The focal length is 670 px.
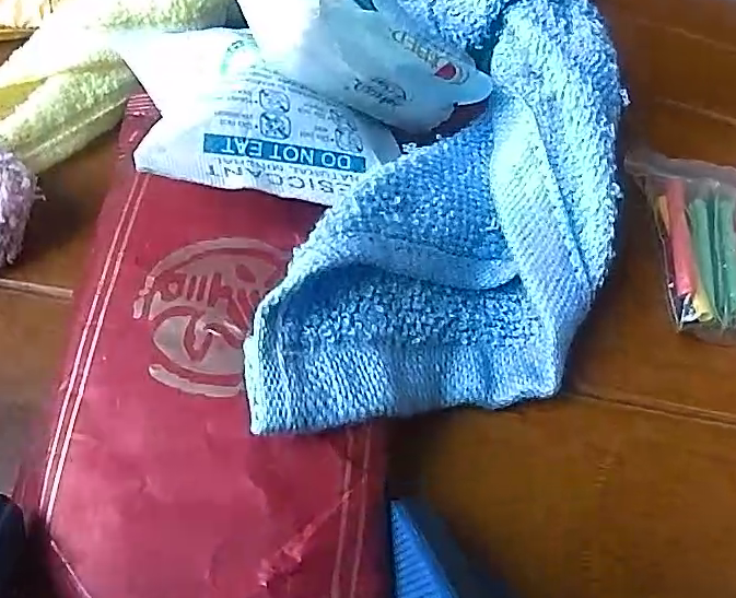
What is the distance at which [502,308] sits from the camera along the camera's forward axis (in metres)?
0.15

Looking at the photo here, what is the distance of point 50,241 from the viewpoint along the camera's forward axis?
0.17m

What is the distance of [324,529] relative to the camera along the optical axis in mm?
107

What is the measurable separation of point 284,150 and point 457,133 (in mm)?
49

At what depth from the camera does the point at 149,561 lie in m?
0.10

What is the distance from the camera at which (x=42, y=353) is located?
145 millimetres

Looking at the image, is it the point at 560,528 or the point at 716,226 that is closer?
the point at 560,528

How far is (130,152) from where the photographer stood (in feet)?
0.54

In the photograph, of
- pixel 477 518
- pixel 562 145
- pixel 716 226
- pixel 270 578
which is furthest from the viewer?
pixel 716 226

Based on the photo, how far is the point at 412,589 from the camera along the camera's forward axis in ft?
0.34

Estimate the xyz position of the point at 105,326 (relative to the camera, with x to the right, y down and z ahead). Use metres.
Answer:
(-0.052, 0.005, 0.126)

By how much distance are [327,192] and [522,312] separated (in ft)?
0.17

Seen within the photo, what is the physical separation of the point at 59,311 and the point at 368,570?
0.324 ft

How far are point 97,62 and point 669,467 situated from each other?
0.19 m

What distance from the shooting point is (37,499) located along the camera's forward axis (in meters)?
0.10

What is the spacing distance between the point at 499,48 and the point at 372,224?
6.7cm

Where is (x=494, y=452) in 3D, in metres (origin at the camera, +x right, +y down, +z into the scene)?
(0.028, 0.032, 0.141)

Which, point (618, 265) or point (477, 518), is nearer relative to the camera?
point (477, 518)

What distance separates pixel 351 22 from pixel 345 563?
0.358 feet

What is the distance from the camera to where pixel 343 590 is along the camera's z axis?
103mm

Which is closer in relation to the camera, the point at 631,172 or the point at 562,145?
the point at 562,145

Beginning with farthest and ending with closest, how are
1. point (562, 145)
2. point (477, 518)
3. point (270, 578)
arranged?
point (562, 145), point (477, 518), point (270, 578)

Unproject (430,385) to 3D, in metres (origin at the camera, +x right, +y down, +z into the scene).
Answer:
(0.013, 0.017, 0.136)
